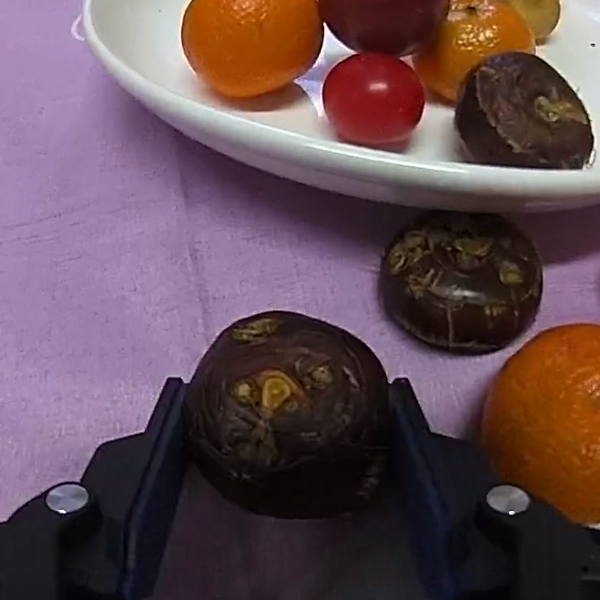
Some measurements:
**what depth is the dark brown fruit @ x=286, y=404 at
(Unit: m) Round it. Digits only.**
0.10

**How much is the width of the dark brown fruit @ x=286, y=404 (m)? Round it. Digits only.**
0.04

